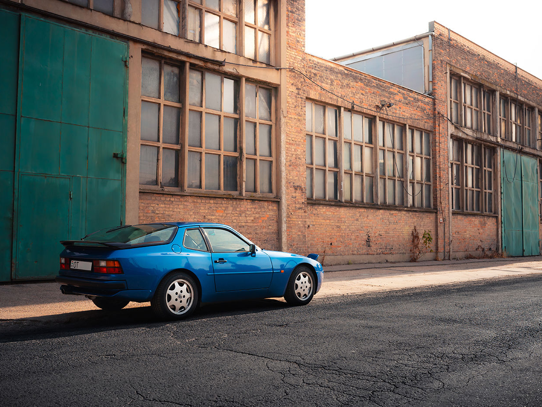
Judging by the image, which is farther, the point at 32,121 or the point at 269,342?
the point at 32,121

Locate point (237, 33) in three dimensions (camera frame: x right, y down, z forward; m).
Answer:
(-0.98, -4.90, 13.97)

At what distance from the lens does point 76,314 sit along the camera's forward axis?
6.48 metres

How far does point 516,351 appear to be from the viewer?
483 centimetres

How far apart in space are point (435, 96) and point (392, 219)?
20.2 feet

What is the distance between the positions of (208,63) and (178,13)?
4.72 ft

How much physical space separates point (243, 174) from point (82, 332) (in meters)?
8.52

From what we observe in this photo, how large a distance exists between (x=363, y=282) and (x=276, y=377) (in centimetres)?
765

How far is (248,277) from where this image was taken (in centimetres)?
714

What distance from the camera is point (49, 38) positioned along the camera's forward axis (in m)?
10.2

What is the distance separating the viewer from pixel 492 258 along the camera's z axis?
2256 cm

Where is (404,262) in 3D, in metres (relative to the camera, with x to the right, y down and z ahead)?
(4.96, 2.21, 18.10)

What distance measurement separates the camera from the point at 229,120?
44.8ft

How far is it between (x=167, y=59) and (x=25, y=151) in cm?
429

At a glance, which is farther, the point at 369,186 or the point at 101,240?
the point at 369,186

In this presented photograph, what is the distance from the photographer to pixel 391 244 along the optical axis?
1809cm

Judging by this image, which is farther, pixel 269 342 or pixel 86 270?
pixel 86 270

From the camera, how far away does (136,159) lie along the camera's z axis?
11364 mm

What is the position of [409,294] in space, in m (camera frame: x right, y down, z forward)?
(2.67, 1.75, 9.34)

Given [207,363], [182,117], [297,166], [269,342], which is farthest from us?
[297,166]

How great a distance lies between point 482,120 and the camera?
77.5 ft

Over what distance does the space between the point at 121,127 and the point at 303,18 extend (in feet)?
24.4

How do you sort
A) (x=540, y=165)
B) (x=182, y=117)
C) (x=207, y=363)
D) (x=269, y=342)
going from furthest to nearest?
(x=540, y=165) → (x=182, y=117) → (x=269, y=342) → (x=207, y=363)
